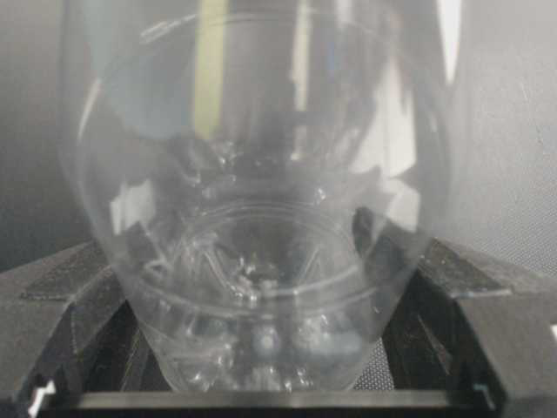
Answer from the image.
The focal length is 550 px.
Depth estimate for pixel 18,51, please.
23.8 cm
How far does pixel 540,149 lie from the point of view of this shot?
22.7 cm
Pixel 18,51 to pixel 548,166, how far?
22.7 cm
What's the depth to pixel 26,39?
24.1 cm
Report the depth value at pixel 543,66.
24.7 cm
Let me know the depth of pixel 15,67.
23.3 cm
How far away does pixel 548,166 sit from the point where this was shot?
22.3 cm
